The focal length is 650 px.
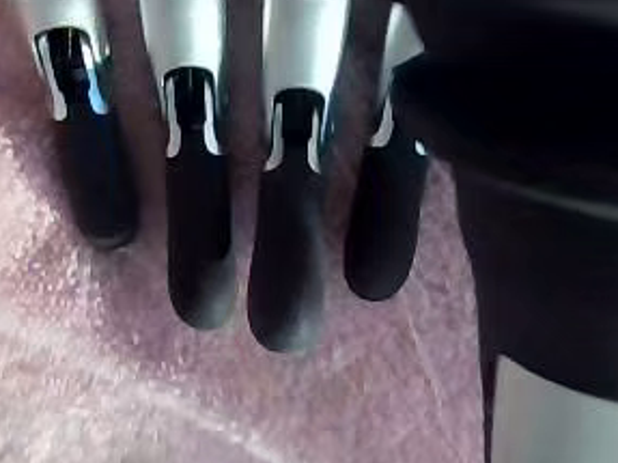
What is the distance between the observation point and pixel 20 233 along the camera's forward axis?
150mm

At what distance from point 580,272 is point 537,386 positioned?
1.7 cm

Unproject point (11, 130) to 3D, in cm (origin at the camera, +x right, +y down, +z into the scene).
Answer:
(-6.5, -2.2, 14.3)

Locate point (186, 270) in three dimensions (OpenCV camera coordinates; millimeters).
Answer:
(-27, 9, 146)

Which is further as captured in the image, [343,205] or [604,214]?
[343,205]

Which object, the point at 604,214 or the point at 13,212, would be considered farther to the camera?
the point at 13,212

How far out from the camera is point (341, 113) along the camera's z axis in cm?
13.4

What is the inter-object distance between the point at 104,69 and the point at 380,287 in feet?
0.244

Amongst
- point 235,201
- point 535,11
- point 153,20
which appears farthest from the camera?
point 235,201

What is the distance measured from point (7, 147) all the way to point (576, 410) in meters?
0.126

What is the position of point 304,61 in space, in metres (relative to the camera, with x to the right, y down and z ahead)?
(-0.001, -0.034, 0.127)

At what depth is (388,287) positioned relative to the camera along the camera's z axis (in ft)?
0.472

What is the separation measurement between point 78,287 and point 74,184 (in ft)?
0.095

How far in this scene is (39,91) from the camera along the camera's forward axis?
14.0 centimetres

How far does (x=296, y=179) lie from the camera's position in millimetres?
138

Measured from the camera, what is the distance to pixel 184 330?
0.520ft

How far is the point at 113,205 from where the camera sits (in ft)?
0.465

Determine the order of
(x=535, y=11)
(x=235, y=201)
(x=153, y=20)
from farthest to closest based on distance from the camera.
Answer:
(x=235, y=201), (x=153, y=20), (x=535, y=11)

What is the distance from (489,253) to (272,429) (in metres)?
0.108

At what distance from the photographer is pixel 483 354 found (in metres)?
0.079

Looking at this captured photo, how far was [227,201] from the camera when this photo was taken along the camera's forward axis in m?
0.143

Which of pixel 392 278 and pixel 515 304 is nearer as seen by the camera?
pixel 515 304
